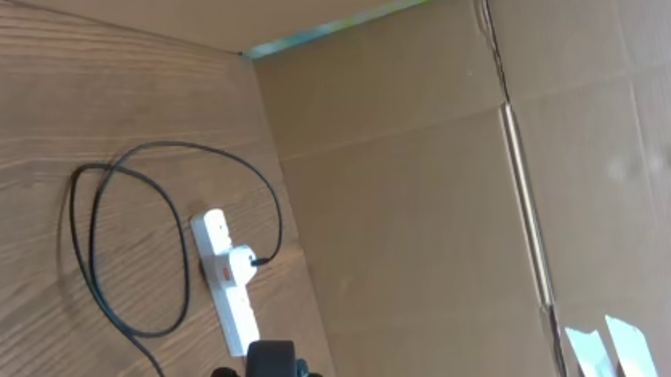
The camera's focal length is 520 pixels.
- the spot at pixel (153, 191) distance from viewpoint: 62 centimetres
- camera range to the spot at pixel (195, 0): 63 centimetres
- the spot at pixel (328, 246) depth value: 108 centimetres
- Euclidean the spot at pixel (326, 50)–the spot at pixel (235, 81): 20 centimetres
